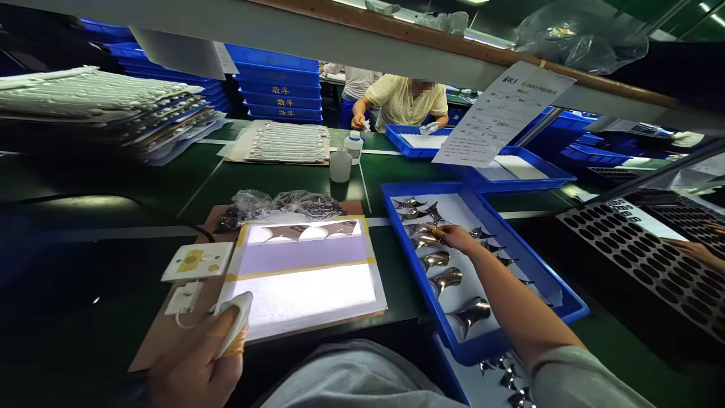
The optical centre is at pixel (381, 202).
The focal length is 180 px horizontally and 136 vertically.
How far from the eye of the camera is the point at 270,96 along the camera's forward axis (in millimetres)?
891

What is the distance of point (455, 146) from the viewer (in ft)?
1.18

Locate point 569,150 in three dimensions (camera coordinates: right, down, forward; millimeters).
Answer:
(1220, -447, 1175)

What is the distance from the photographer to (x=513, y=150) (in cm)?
105.3

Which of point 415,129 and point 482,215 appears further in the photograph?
point 415,129

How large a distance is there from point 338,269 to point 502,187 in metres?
0.74

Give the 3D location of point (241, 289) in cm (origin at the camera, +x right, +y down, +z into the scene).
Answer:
(-27.2, 22.2, 34.7)

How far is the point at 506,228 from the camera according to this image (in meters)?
0.56

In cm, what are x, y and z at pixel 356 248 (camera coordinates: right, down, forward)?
(-6.4, 15.3, 44.7)

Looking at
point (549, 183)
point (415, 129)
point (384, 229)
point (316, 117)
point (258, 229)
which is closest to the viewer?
point (258, 229)

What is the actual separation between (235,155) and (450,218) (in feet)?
2.81

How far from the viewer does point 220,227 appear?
450mm

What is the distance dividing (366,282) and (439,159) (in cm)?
38.4

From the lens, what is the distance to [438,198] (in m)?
0.67

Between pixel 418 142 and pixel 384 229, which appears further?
pixel 418 142

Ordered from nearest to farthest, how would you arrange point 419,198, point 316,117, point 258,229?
1. point 258,229
2. point 419,198
3. point 316,117

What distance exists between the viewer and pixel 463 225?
62.1cm

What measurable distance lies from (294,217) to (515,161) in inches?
42.63

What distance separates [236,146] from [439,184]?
83.1 cm

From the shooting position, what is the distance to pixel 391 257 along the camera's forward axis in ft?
1.74

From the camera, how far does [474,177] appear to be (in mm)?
695

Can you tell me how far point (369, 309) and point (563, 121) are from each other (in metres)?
1.43

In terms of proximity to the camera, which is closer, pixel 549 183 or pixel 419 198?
pixel 419 198
